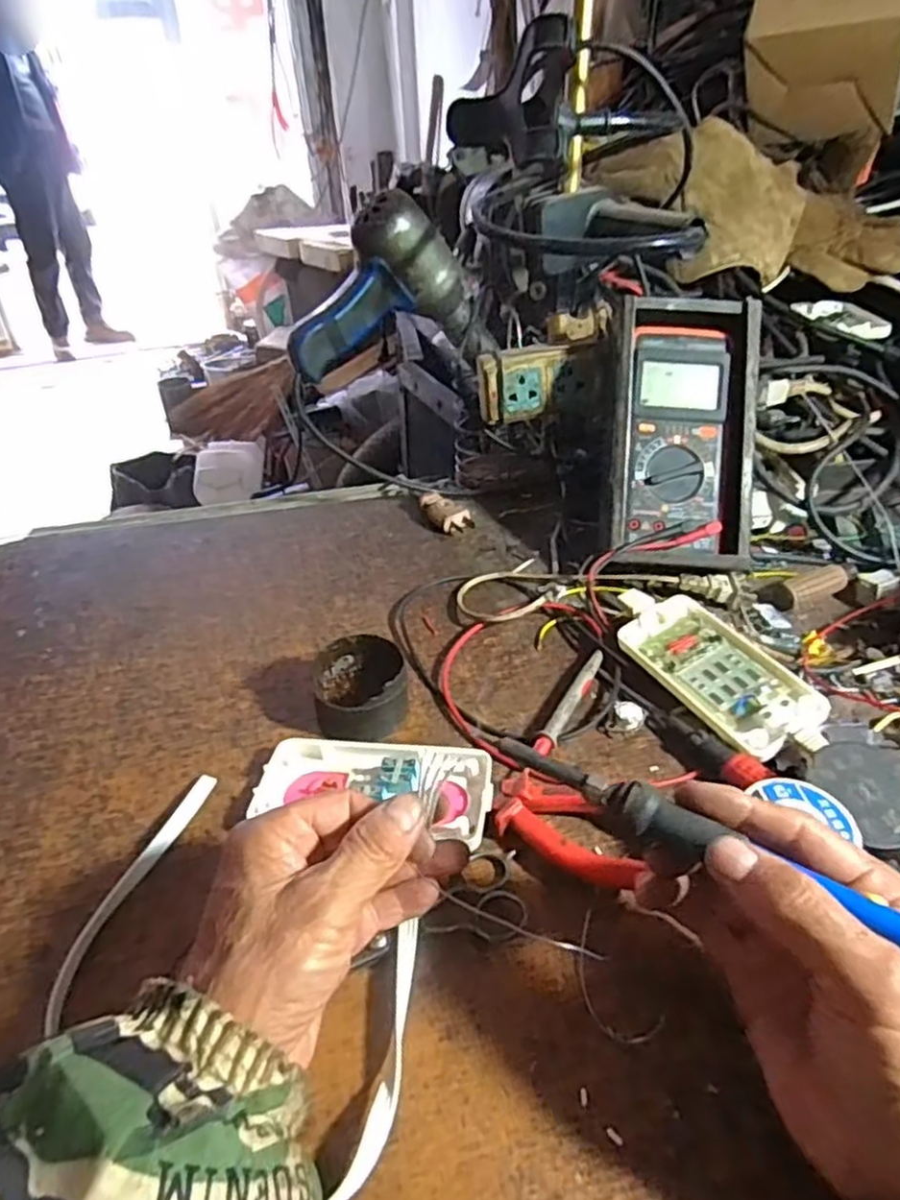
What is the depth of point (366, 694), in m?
0.427
